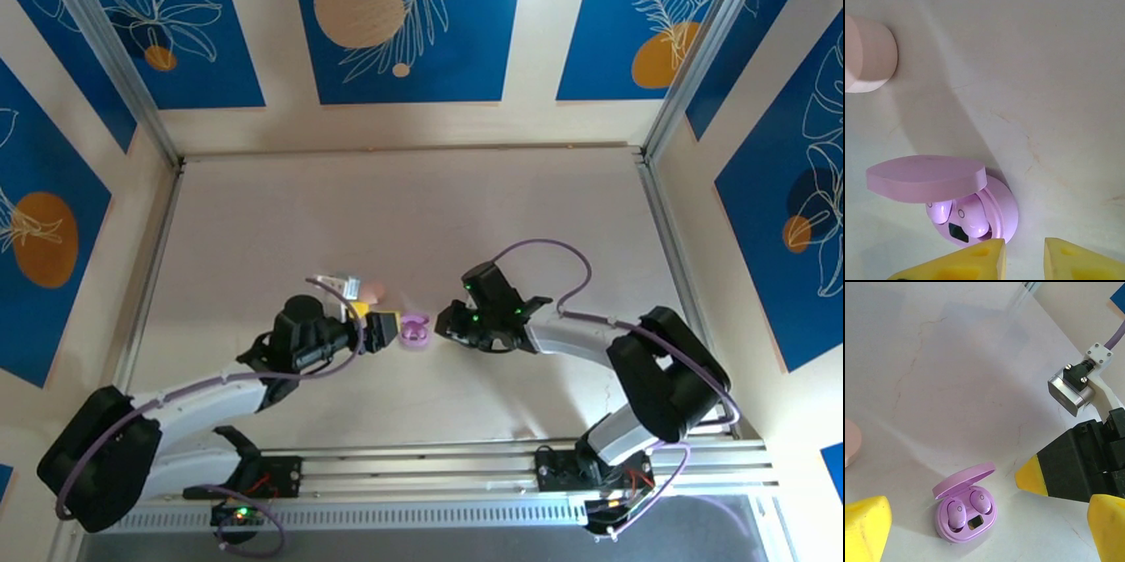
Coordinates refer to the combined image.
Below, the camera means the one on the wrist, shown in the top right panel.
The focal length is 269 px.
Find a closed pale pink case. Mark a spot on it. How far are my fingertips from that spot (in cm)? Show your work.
Where the fingertips would meet: at (1025, 251), depth ≈ 9.4 cm
Closed pale pink case: at (861, 52), depth ≈ 15.4 cm
Ahead = object depth - fingertip depth = 15.4 - 9.4 = 6.0 cm
Right of the fingertips ≈ -9.4 cm
Down from the fingertips ≈ -9.4 cm
Distance = √(ahead² + right² + down²) = √(6.0² + (-9.4)² + (-9.4)²) = 14.6 cm
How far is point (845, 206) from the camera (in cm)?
29.4
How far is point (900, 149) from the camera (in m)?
0.195
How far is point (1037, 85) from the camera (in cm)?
11.4
